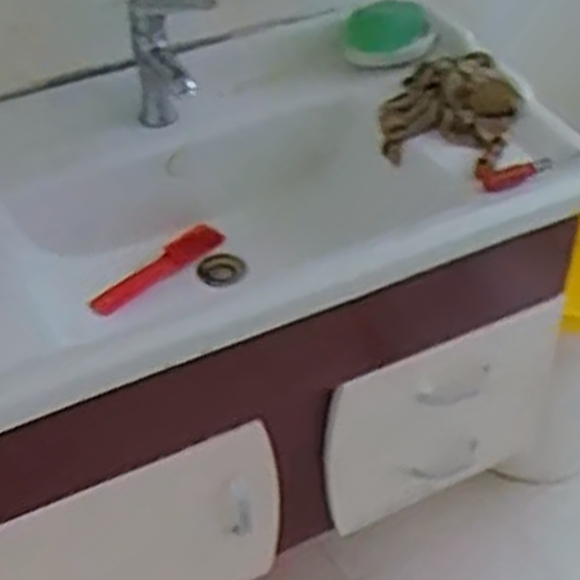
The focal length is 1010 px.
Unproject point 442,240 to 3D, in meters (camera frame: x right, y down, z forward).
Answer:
(0.156, -0.050, 1.036)

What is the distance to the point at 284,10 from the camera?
4.221ft

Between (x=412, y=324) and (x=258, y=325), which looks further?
(x=412, y=324)

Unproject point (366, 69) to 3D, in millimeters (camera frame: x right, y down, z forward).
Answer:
(99, -285, 1318)

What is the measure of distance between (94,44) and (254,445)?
0.50m

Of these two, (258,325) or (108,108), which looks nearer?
(258,325)

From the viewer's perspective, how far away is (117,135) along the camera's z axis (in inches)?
48.28

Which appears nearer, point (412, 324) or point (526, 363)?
point (412, 324)

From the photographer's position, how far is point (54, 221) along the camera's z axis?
1.20 metres

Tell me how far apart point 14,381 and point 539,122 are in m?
0.67

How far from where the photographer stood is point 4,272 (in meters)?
1.16

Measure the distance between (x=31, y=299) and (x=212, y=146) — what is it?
297 millimetres

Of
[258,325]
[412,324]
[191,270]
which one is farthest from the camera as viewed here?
[191,270]

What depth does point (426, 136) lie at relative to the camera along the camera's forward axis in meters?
1.22

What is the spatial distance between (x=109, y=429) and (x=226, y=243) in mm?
366

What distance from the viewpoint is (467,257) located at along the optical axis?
1.09 meters

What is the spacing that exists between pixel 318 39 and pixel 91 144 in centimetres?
32.2

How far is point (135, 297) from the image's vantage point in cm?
120.6

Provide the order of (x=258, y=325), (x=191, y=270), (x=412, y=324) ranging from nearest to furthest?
(x=258, y=325), (x=412, y=324), (x=191, y=270)

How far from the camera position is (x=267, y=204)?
1282mm

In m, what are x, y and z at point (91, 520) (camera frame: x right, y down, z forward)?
(-0.213, 0.247, 1.074)

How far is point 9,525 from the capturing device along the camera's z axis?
1018 millimetres

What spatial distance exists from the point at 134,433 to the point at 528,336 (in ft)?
1.71
